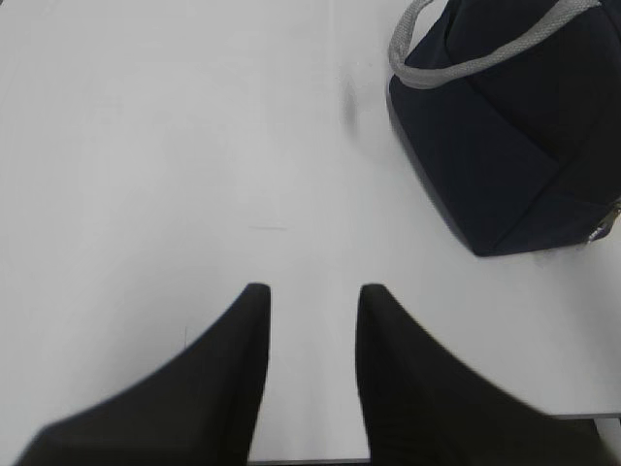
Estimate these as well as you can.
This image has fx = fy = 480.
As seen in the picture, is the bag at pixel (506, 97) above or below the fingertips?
Above.
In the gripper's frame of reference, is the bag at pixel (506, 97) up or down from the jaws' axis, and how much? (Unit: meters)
Up by 0.031 meters.
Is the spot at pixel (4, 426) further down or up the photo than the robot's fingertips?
Down.
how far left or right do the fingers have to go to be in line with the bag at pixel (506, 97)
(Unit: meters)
Right by 0.142 meters.
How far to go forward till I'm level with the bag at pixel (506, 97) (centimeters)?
Approx. 27.0 centimeters.
